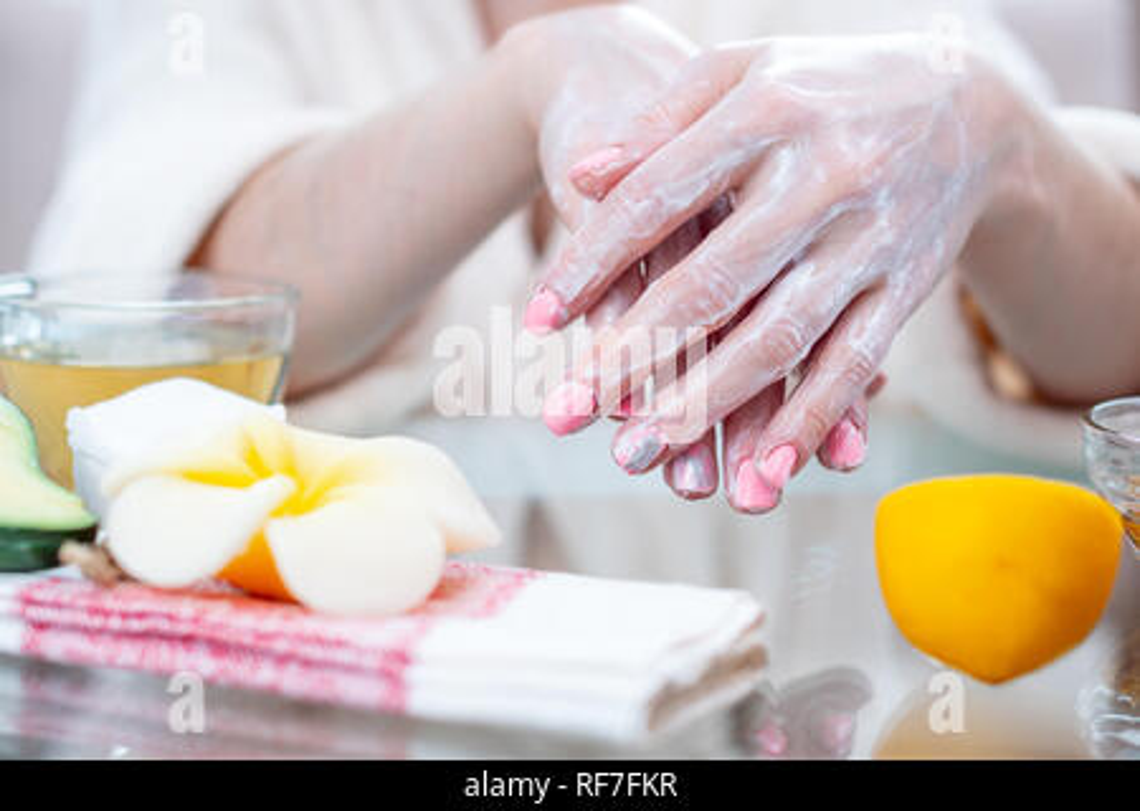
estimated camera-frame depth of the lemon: 0.558 m
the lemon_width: 0.065 m
